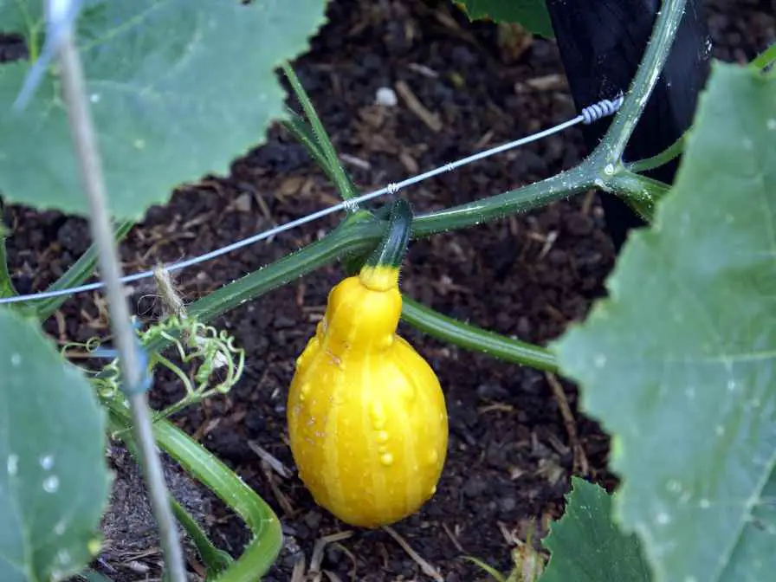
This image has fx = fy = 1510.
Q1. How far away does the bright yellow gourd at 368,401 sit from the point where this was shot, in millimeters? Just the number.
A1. 615

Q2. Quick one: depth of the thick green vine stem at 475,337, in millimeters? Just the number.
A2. 644

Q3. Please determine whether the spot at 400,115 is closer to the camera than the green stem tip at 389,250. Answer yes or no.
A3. no

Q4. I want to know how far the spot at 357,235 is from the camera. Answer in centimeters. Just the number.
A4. 61.6

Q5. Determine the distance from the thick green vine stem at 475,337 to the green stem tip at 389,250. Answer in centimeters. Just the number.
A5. 6.7

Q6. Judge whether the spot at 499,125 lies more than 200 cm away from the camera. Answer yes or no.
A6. no

